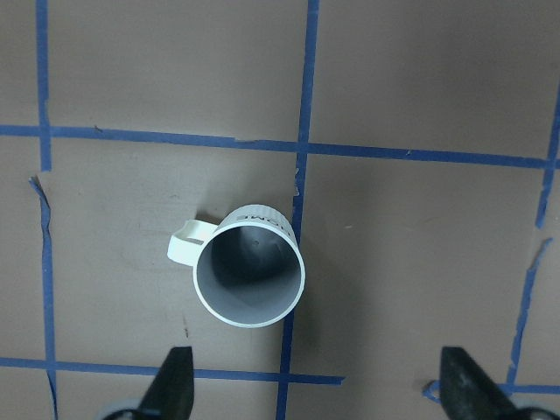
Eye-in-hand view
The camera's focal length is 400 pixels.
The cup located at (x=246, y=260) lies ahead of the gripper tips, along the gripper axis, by 21.2 cm.
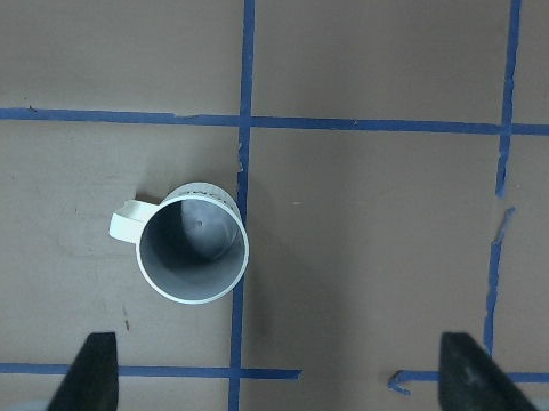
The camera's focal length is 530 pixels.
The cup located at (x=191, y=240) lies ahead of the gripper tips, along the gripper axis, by 32.5 cm.
